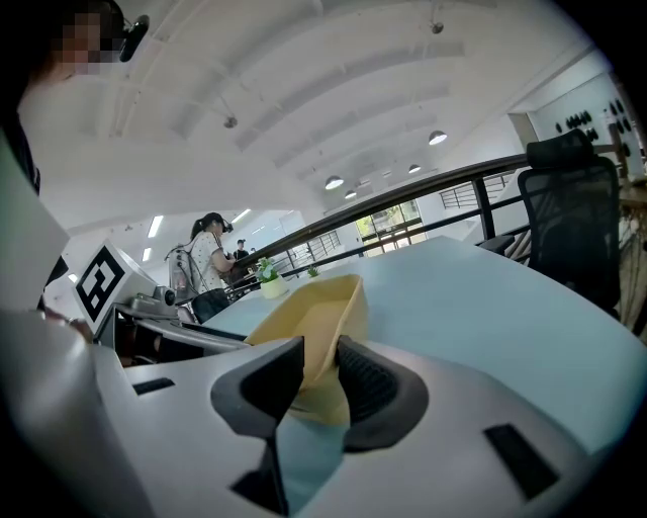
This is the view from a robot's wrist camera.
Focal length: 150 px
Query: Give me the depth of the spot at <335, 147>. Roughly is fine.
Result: 4.1 m
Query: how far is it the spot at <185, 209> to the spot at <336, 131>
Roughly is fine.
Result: 4.1 m
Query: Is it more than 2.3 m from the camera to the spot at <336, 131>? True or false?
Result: true
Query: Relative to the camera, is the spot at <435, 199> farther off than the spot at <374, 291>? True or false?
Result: true
